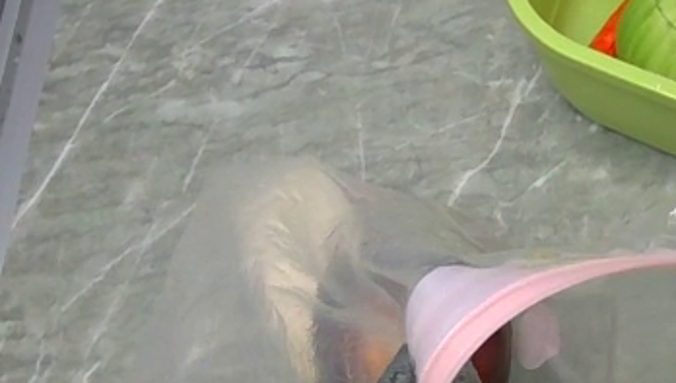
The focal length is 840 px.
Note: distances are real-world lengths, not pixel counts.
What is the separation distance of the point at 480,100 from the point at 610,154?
0.077 m

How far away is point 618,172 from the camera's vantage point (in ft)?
1.364

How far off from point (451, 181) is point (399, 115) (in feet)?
0.169

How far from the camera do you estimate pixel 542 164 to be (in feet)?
1.404

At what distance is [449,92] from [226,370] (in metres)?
0.189

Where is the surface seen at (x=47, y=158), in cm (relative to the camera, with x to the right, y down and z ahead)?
(-15.6, -1.7, 49.5)

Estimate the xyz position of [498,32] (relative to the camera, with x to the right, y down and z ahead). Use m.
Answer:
(0.092, -0.090, 0.477)

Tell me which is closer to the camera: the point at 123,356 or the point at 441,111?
the point at 123,356

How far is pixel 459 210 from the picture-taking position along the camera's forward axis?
42.4 cm

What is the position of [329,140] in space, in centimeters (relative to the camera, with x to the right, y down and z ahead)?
(-0.3, -2.7, 46.3)

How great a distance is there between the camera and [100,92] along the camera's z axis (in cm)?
51.2

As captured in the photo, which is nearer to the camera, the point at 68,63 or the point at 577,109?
the point at 577,109

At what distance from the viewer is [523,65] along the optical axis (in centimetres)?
46.2

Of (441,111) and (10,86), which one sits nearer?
(441,111)

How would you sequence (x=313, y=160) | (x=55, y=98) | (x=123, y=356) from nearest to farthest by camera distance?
1. (x=123, y=356)
2. (x=313, y=160)
3. (x=55, y=98)

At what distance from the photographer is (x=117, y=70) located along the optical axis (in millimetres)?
518

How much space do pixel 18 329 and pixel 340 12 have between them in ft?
0.805

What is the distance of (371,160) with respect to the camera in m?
0.451

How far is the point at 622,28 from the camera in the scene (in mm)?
383

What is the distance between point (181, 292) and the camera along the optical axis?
16.94 inches

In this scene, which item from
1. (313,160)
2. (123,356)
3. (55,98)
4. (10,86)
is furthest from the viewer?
(10,86)

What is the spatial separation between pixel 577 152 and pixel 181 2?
0.846 feet

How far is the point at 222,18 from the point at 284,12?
37mm
